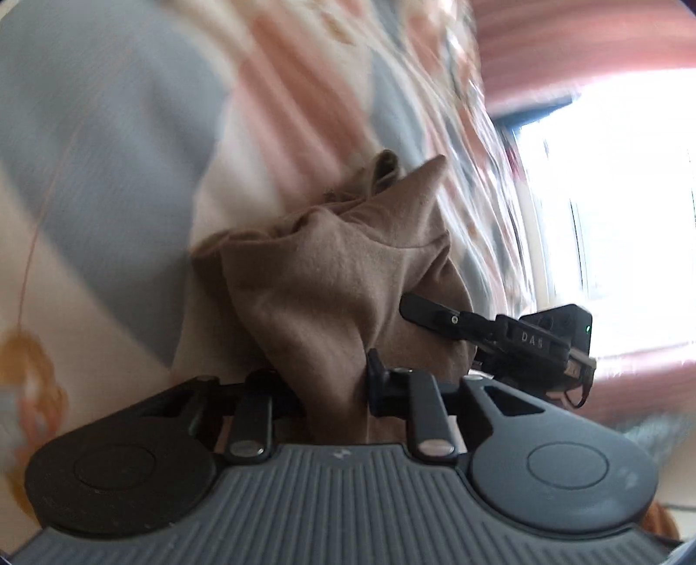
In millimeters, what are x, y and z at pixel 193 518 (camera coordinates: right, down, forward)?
(-25, 40, 39)

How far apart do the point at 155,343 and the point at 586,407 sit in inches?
88.23

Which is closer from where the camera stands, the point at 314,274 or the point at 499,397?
the point at 499,397

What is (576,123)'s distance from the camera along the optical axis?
1.55 metres

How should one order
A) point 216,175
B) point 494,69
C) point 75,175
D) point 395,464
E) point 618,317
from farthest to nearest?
1. point 618,317
2. point 494,69
3. point 216,175
4. point 75,175
5. point 395,464

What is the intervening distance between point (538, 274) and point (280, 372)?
262.8 centimetres

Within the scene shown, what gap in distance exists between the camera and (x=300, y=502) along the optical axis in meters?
0.05

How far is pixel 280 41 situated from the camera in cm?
18.1

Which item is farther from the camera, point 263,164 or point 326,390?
point 263,164

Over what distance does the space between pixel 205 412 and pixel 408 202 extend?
136mm

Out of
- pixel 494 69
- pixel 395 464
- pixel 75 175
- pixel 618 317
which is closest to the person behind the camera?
pixel 395 464

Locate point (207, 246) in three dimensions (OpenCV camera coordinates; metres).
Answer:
(-0.056, -0.013, 0.124)

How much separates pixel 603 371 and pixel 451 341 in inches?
77.29

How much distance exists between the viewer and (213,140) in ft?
0.45

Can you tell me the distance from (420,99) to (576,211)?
7.342ft

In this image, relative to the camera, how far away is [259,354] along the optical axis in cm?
13.6

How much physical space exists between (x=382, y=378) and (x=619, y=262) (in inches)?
106.70

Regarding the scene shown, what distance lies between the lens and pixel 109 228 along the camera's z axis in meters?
0.09

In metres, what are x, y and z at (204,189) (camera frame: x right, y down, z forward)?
(-0.061, -0.039, 0.129)

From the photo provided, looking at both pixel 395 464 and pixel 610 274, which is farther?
pixel 610 274

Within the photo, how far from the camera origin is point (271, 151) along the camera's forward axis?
0.18 meters

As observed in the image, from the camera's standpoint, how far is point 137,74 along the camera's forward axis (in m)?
0.10

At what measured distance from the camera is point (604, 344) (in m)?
1.55
